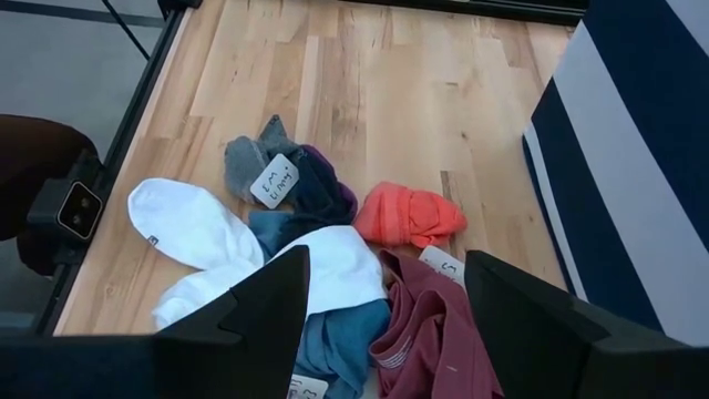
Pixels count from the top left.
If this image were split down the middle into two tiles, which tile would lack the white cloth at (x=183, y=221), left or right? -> Right
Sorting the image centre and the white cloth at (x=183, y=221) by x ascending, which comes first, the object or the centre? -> The object
